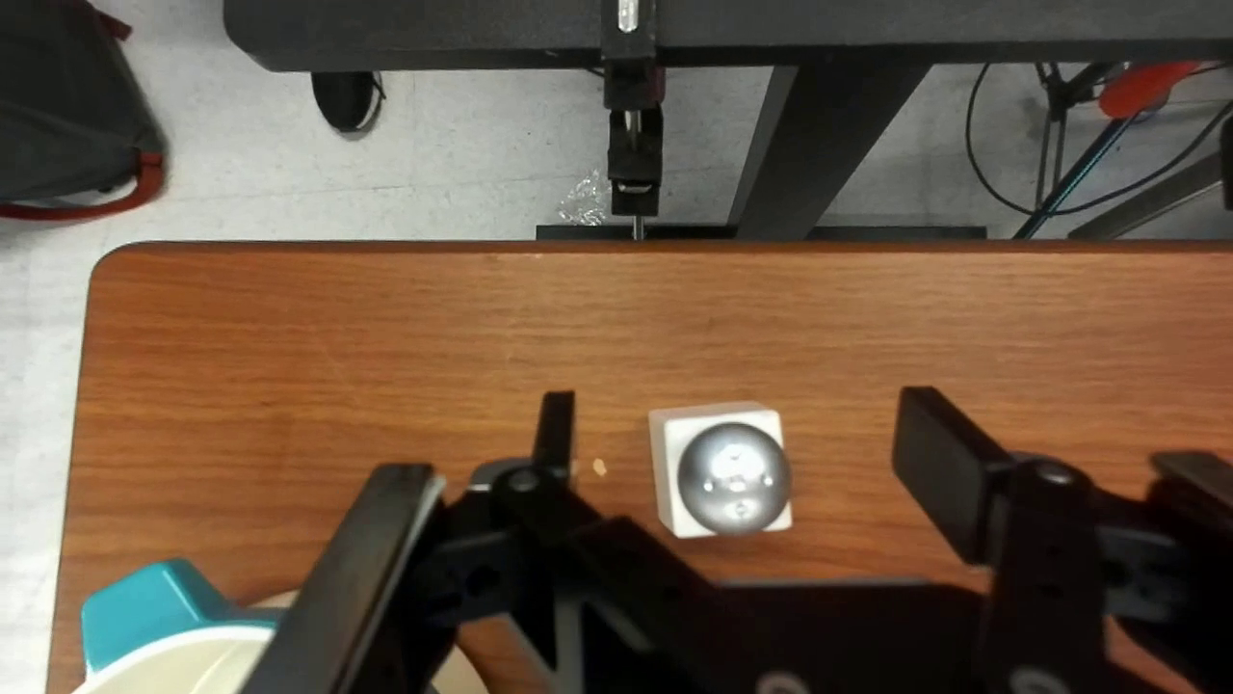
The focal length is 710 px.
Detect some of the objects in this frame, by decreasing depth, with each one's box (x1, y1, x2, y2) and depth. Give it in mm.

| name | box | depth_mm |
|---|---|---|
| clear plastic wrapper | [558, 169, 612, 227] | 1012 |
| black shoe | [311, 72, 384, 134] | 1008 |
| black backpack | [0, 0, 165, 221] | 928 |
| white bowl with teal handle | [75, 559, 487, 694] | 183 |

